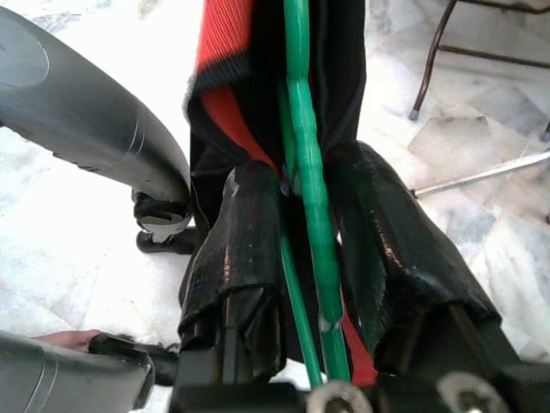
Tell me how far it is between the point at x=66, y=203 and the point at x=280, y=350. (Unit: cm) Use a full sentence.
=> In the real scene, the point at x=66, y=203 and the point at x=280, y=350 are separated by 93.4 centimeters, point to point.
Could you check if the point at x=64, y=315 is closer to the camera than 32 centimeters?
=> No.
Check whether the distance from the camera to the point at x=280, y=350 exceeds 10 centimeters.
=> No.
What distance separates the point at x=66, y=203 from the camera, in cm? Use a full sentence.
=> Seen from the camera, the point at x=66, y=203 lies at a depth of 85.0 centimeters.
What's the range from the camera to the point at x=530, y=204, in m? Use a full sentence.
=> The point at x=530, y=204 has a depth from the camera of 1.013 meters.
